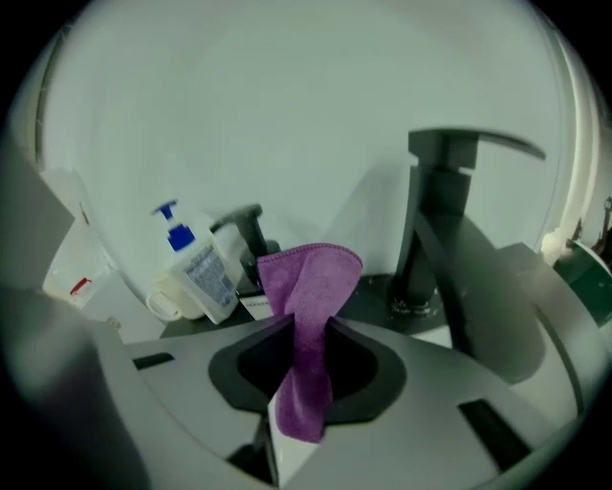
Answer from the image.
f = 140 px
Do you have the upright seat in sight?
No
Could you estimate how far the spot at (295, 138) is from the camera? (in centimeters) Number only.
13.7
